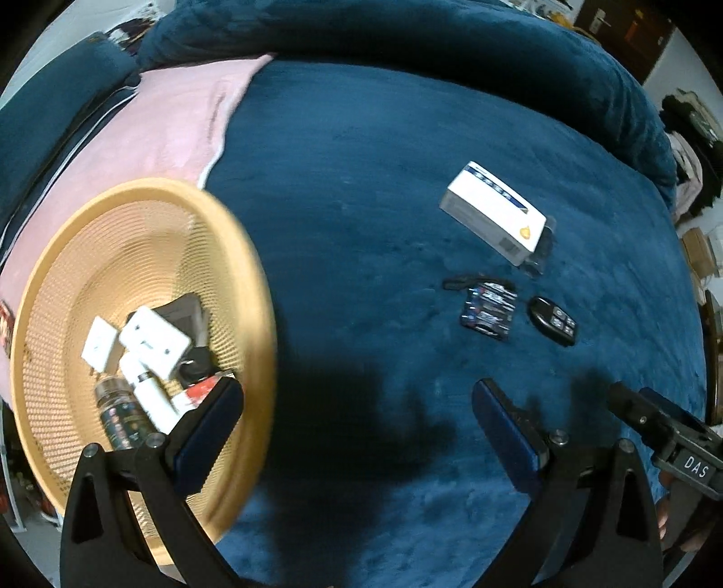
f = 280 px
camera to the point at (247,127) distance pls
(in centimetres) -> ~32.1 cm
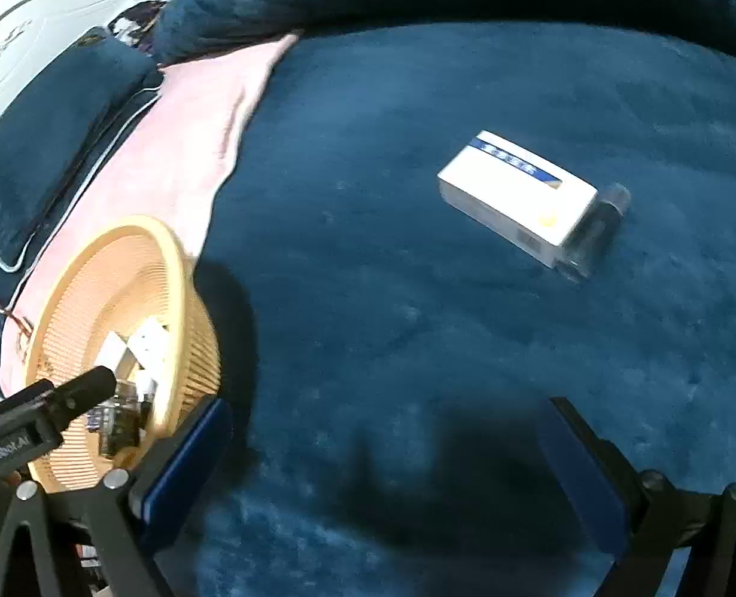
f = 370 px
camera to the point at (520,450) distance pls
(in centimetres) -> ~19.9 cm
